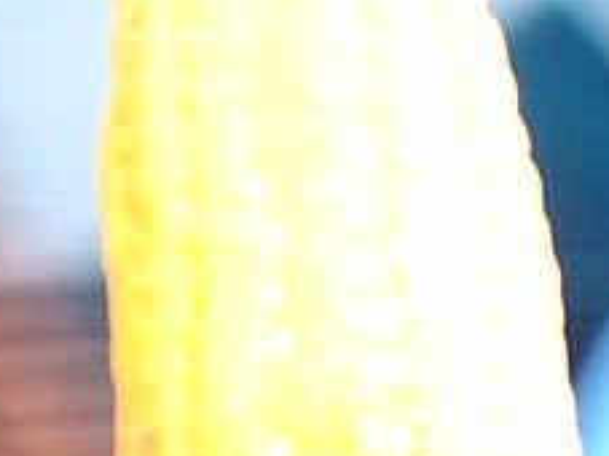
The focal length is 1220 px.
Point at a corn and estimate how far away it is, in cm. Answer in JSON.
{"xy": [342, 392], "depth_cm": 9.1}
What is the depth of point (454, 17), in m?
0.109
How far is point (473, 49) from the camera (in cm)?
10.9
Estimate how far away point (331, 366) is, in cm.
9.2
